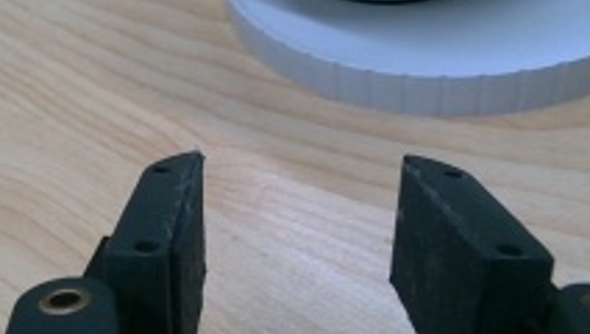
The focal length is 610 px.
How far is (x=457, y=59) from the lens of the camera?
0.171 meters

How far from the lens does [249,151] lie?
178 millimetres

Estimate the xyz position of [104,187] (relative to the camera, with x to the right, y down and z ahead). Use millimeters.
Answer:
(-57, 6, 177)

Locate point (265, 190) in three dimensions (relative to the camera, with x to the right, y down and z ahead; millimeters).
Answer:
(-8, 7, 168)

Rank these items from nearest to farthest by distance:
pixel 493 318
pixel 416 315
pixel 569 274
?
pixel 493 318 → pixel 416 315 → pixel 569 274

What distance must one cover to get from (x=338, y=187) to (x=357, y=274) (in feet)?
0.088

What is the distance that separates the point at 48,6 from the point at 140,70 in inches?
2.70

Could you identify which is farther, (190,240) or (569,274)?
(569,274)

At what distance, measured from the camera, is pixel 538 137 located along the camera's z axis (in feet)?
0.547

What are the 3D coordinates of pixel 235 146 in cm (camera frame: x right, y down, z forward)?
(-1.8, -0.6, 18.1)

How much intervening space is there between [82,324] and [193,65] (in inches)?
5.98

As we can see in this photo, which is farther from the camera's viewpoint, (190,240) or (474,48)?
(474,48)

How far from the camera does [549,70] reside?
165mm

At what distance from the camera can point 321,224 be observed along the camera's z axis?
0.159 metres

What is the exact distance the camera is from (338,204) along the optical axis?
162 mm

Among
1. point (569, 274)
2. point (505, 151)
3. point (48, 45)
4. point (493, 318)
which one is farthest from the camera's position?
point (48, 45)

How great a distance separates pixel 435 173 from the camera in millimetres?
98

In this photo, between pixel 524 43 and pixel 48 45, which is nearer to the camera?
pixel 524 43

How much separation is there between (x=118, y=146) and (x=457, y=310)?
134 millimetres

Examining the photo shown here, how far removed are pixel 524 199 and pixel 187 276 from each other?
0.103 m

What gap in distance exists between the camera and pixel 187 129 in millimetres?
188

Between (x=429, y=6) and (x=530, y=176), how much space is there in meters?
0.061

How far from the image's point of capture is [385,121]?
0.178m
